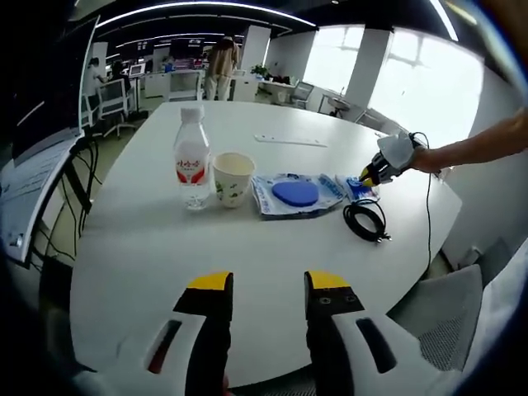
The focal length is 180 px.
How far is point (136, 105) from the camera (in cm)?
233.5
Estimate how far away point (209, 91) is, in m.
2.220
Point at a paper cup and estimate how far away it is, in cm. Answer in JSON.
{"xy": [233, 168], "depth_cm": 31.0}
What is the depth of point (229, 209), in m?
0.311
